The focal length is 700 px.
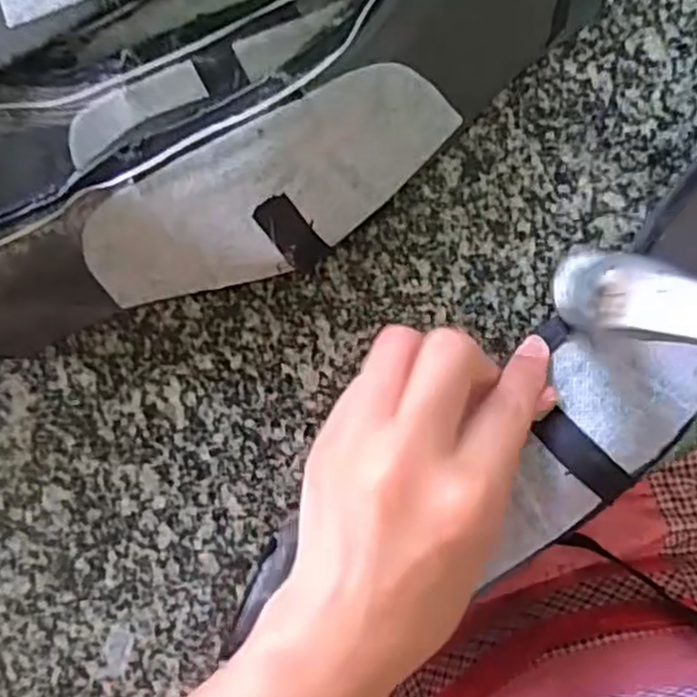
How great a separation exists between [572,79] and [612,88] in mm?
16

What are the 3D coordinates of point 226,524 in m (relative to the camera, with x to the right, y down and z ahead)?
(-0.052, 0.078, 0.307)

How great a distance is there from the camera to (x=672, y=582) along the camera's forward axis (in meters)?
0.39

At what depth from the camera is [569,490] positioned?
269 mm

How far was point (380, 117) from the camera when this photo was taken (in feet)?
0.83

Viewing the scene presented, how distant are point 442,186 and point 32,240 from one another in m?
0.15

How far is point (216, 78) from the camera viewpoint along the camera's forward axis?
0.796 feet

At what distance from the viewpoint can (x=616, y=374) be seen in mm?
266

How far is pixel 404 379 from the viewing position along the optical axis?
0.765 feet

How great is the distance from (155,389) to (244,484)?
5.6 cm

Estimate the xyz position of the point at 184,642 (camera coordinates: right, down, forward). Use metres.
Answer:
(-0.072, 0.133, 0.313)

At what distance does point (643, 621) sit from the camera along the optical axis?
0.37 m

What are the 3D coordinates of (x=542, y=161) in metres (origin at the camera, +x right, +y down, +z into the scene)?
(0.079, -0.074, 0.279)

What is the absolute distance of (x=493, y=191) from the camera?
0.28 metres

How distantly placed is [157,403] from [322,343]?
0.253 feet

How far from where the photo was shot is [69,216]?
26.3cm

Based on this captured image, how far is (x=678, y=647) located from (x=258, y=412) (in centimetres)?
26.4

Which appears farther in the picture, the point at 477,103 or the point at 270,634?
the point at 477,103

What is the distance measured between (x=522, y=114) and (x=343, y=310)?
0.348ft

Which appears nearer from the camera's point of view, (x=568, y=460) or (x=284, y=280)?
(x=568, y=460)
